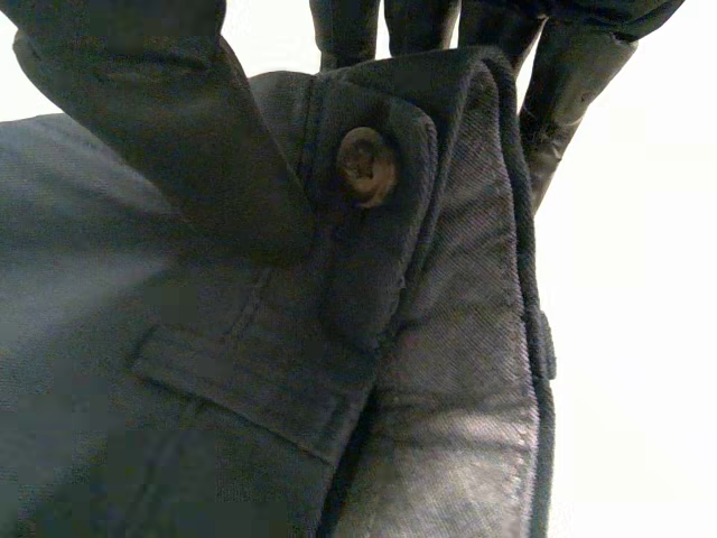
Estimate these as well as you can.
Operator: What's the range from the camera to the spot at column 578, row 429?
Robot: The estimated depth of the spot at column 578, row 429 from the camera is 0.576 m.
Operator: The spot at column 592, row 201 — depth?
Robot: The z-distance from the camera to the spot at column 592, row 201 is 0.585 m.
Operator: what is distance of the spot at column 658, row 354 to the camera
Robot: The spot at column 658, row 354 sits 0.545 m from the camera.
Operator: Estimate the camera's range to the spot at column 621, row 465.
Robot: The camera sees the spot at column 621, row 465 at a depth of 0.554 m.
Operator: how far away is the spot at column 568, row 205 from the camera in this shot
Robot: The camera is separated from the spot at column 568, row 205 by 0.596 m.
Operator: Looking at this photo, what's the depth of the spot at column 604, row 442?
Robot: Along the camera's viewing axis, the spot at column 604, row 442 is 0.562 m out.
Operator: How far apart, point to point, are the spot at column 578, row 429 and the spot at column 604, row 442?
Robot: The spot at column 578, row 429 and the spot at column 604, row 442 sit about 0.032 m from each other.
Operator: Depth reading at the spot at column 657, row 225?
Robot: In camera coordinates, the spot at column 657, row 225 has a depth of 0.553 m.
